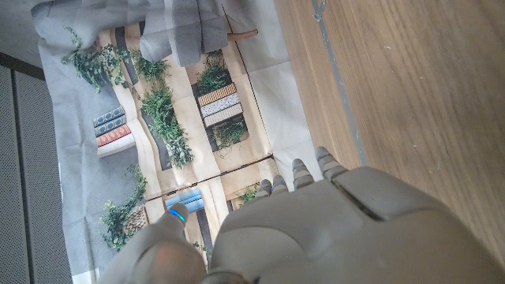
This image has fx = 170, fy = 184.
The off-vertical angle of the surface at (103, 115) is 6 deg.
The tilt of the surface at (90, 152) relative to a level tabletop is 81 deg.
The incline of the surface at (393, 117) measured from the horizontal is 0 deg.
